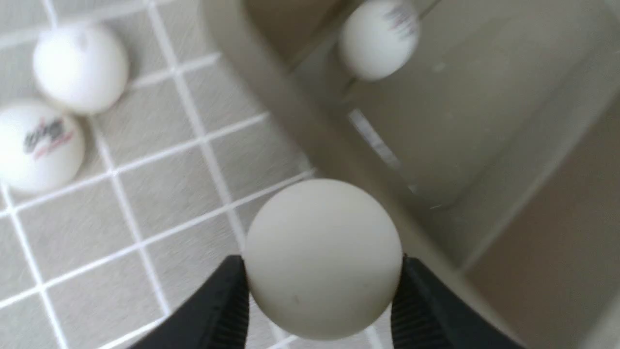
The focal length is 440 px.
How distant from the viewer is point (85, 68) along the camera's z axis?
195mm

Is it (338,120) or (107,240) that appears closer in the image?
(107,240)

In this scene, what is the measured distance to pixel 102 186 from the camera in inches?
8.71

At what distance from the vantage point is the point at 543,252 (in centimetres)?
23.2

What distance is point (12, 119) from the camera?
7.49 inches

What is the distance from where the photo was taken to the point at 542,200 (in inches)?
10.79

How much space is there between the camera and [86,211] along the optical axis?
8.58 inches

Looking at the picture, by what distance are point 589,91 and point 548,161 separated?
6.8cm

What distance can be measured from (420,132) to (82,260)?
19.9 cm

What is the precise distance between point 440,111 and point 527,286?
0.374ft

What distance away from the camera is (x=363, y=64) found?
24.7 centimetres

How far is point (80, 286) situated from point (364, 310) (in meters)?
0.171

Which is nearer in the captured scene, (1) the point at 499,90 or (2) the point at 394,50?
(2) the point at 394,50

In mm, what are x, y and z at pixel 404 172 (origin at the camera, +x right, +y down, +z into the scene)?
(55, -5, 263)

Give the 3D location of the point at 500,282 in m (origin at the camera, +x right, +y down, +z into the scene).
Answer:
(0.100, 0.055, 0.234)

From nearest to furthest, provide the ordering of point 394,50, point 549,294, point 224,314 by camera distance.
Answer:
point 224,314, point 549,294, point 394,50

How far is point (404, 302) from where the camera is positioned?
10.4cm

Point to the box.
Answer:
[271, 97]
